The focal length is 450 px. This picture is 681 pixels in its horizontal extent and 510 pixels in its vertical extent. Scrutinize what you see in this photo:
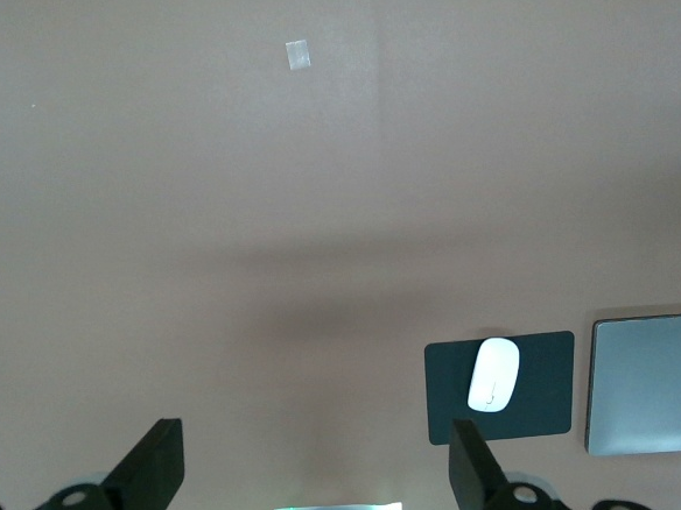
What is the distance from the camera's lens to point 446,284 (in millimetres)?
595

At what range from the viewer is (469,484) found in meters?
0.122

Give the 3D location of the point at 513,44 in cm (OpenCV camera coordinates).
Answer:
(20.2, -24.5, 52.3)

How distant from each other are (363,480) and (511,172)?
489 mm

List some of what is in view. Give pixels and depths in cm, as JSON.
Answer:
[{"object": "mouse", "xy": [493, 374], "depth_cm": 61.3}, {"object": "laptop", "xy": [650, 382], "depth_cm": 62.7}]

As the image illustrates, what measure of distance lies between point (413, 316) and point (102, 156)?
444mm

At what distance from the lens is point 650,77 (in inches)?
20.88

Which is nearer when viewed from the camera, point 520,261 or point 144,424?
point 520,261

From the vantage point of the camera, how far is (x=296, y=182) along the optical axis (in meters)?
0.563

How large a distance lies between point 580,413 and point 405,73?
0.533 metres

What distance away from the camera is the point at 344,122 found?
54.6cm

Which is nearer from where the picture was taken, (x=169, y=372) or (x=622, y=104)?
(x=622, y=104)

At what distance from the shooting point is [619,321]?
1.981 ft

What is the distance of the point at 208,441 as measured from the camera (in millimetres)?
655

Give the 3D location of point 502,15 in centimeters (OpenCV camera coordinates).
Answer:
(18.5, -27.5, 51.5)

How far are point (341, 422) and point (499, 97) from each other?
0.482 m

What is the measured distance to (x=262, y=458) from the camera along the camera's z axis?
0.662 m

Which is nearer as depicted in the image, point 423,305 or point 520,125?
point 520,125
